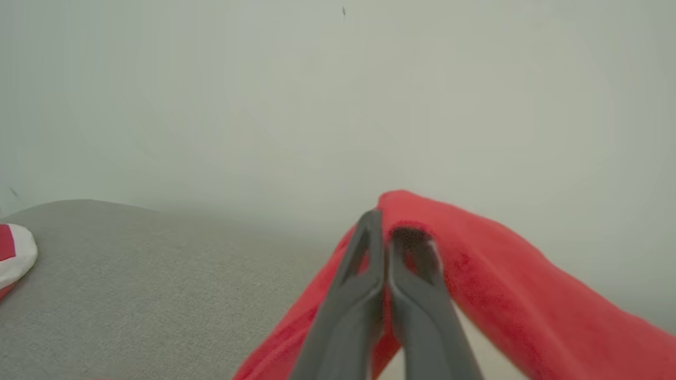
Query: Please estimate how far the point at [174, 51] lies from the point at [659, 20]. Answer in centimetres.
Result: 56.3 cm
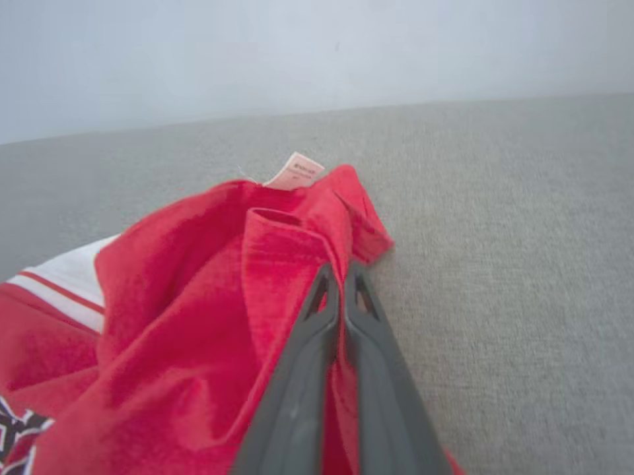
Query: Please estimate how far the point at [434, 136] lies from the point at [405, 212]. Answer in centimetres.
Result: 8.2 cm
